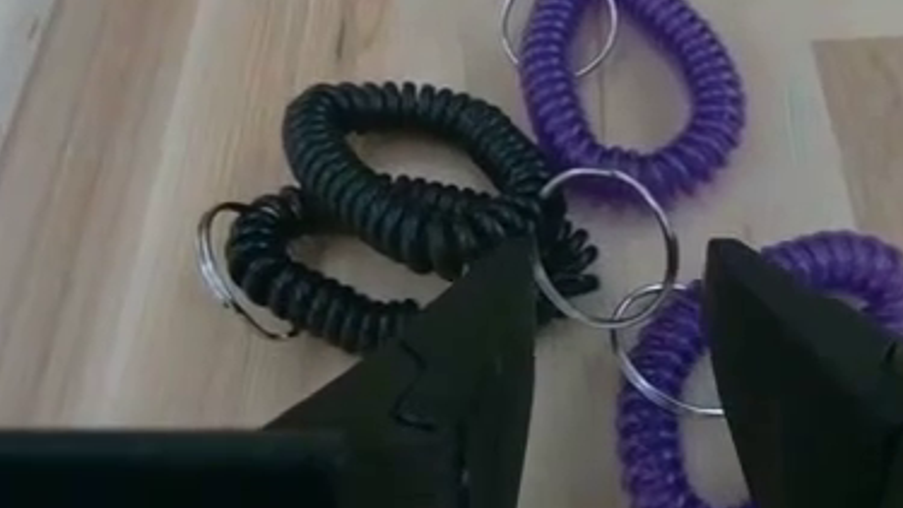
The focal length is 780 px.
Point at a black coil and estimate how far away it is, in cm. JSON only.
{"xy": [434, 222], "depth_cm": 12.0}
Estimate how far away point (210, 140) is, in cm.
15.3
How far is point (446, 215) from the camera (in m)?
0.122
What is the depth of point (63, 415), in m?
0.128
